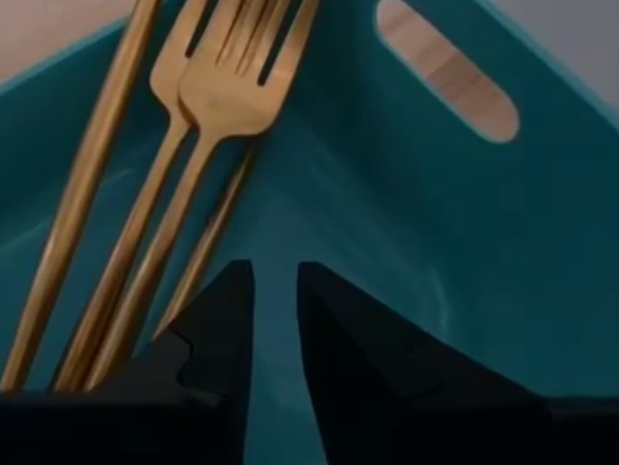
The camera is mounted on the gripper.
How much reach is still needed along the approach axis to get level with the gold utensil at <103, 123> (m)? Close to 0.04 meters.
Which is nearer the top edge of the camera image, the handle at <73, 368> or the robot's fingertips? The robot's fingertips are closer to the top edge than the handle at <73, 368>.
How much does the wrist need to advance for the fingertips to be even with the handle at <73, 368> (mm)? Approx. 7 millimeters.
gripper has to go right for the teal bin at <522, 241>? Yes.
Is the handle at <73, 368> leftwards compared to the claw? Yes.
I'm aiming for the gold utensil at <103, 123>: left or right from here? Left for the gold utensil at <103, 123>.
